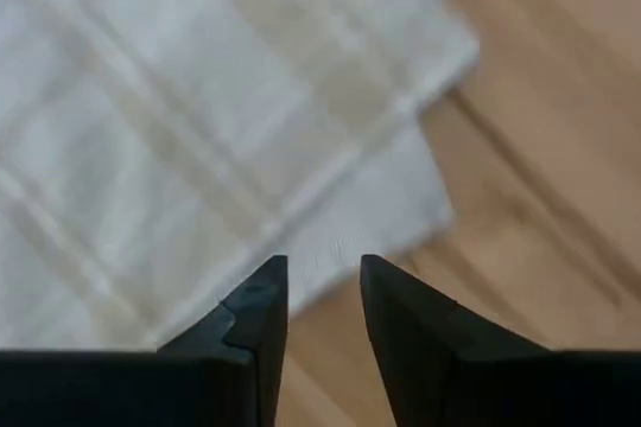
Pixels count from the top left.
> How far off are the gripper fingertips from the towel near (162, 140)?
Approx. 11.4cm
